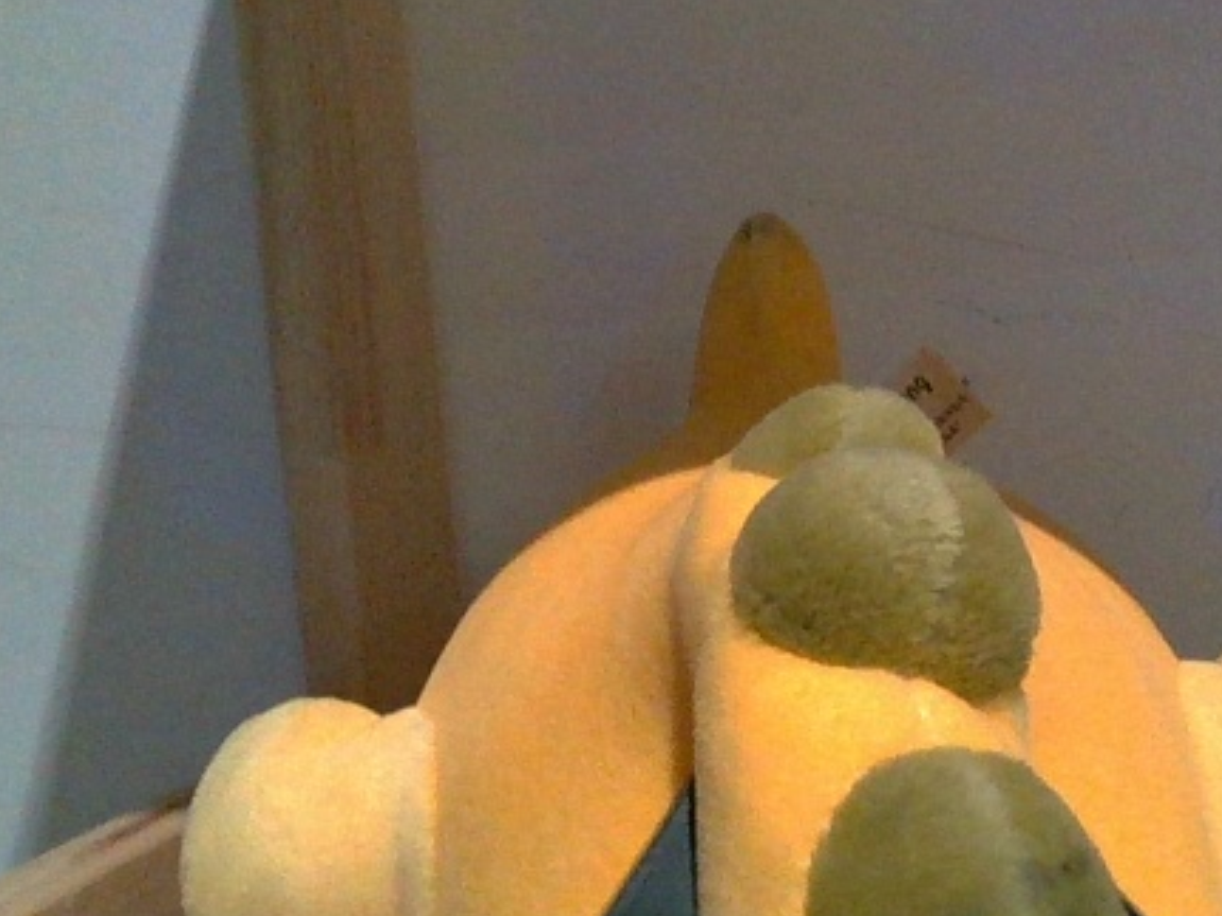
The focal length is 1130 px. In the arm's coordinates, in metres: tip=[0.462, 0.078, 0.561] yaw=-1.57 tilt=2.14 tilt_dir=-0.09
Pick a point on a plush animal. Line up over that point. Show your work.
Plush animal: at (982, 832)
Spot straight below the gripper: (827, 758)
Offset right in the image ≈ 0.006 m
Offset up in the image ≈ -0.033 m
Image right, in the arm's axes = (cos(yaw), sin(yaw)) = (cos(-1.57), sin(-1.57)) = (0.001, -1.000)
Image up, in the arm's axes = (-sin(yaw), cos(yaw)) = (1.000, 0.001)
Move = offset right × image right + offset up × image up = 0.006 × (0.001, -1.000) + (-0.033) × (1.000, 0.001) = (-0.033, -0.006) m
Goal = tip + move = (0.462, 0.078) + (-0.033, -0.006) = (0.429, 0.072) m
Distance to move = √((-0.033)² + (-0.006)²) = 0.034 m
Lined up to begin with (within 0.02 m)? 0.034 ≥ 0.02, so no
